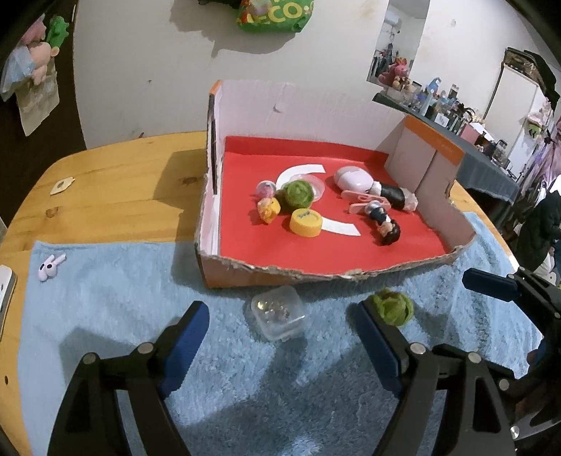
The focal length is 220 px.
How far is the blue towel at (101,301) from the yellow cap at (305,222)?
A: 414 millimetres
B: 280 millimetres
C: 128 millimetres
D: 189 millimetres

D

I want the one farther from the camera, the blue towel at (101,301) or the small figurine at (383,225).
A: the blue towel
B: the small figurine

B

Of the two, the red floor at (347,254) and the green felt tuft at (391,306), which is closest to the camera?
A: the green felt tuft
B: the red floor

A

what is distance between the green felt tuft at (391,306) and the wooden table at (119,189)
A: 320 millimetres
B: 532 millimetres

A

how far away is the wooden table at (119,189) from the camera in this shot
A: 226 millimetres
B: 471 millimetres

A

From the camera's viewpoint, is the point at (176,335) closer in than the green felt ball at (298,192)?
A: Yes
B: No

A

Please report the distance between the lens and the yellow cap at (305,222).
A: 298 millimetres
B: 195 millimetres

B

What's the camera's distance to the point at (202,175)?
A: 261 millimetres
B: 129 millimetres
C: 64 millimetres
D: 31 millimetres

A

